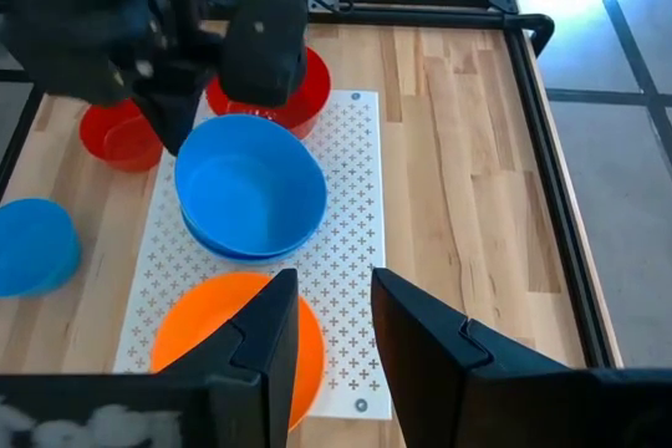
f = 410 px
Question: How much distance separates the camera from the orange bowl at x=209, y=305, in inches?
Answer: ~12.0 inches

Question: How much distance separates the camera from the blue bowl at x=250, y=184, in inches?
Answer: ~14.6 inches

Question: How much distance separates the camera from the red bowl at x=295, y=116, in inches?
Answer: ~15.6 inches

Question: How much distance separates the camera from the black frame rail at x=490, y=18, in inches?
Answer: ~26.0 inches

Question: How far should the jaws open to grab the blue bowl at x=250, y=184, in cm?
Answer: ~11.9 centimeters

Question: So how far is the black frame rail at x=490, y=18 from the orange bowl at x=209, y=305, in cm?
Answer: ~65.4 centimeters

